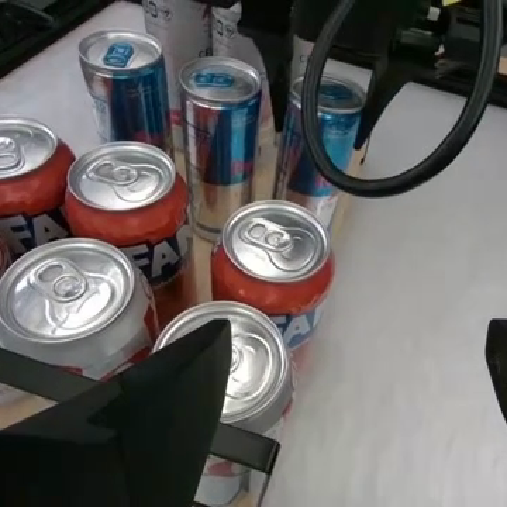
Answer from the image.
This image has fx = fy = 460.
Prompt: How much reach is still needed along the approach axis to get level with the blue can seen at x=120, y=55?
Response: about 8.9 inches

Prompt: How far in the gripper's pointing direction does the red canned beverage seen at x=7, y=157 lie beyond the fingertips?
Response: about 5.8 inches

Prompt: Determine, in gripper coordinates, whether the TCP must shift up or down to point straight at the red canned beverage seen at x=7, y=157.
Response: up

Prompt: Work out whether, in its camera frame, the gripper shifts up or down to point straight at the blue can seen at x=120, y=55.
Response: up

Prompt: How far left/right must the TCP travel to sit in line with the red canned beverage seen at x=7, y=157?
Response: 6.9 inches left

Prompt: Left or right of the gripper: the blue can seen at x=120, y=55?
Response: left

